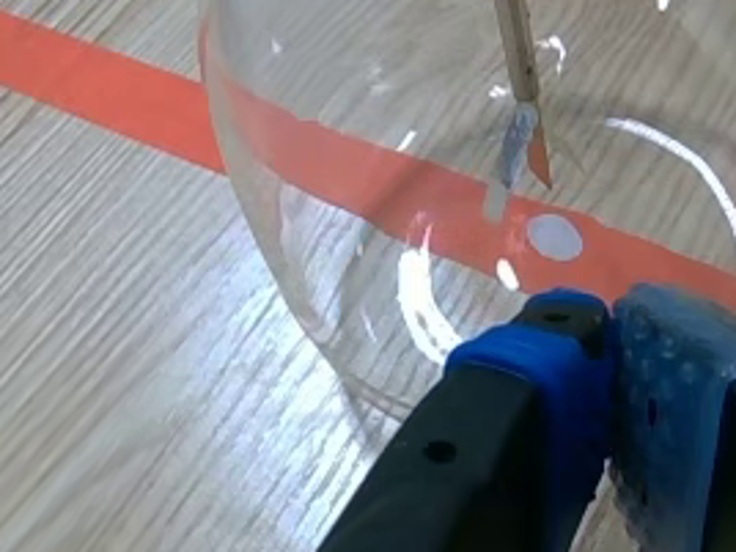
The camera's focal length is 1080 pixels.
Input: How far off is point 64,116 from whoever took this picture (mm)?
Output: 257
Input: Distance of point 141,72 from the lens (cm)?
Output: 26.0
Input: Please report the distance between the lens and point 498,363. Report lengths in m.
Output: 0.108
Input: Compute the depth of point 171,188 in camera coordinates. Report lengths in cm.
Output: 23.7
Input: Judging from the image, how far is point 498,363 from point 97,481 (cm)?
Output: 11.3
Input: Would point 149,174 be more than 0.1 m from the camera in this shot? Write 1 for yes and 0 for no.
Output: 1
